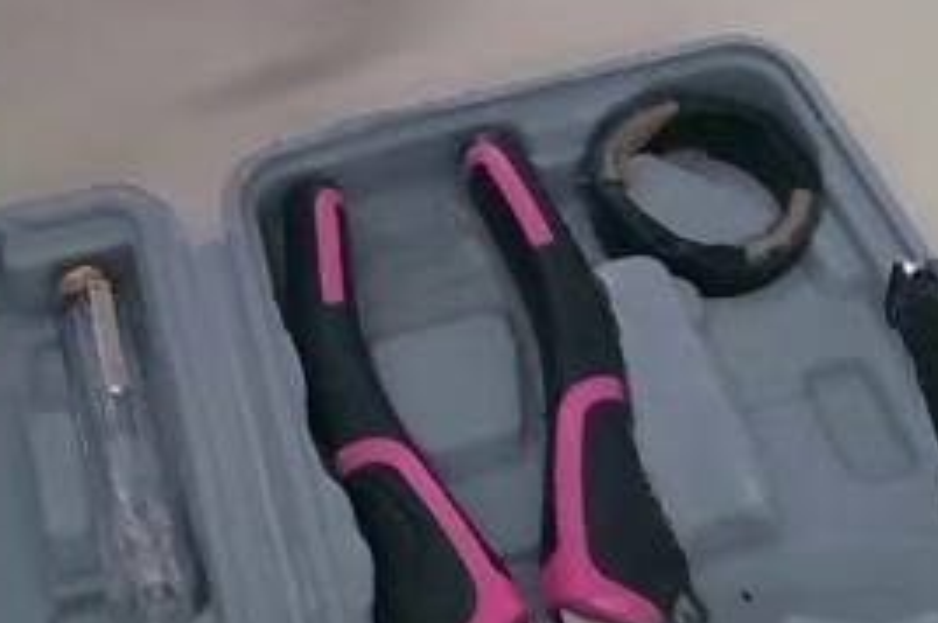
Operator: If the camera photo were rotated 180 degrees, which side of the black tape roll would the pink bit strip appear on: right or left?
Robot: Right.
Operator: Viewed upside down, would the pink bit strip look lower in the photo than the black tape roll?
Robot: No.
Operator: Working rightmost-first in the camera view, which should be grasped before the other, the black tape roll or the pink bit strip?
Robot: The black tape roll.
